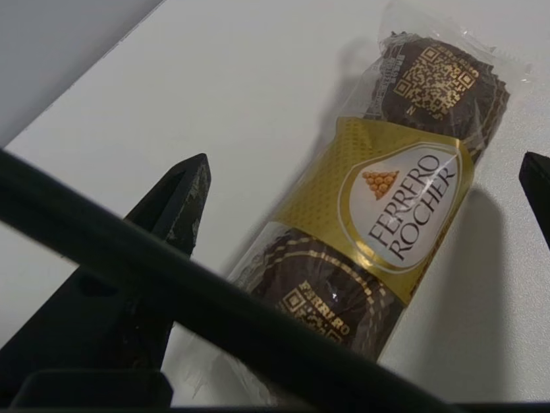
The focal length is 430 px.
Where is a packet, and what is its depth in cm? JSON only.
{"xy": [335, 262], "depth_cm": 10.3}
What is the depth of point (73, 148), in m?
0.159
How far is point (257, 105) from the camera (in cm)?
16.2
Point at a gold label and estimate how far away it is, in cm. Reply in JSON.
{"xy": [376, 197], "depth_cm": 10.7}
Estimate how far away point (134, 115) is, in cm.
16.3
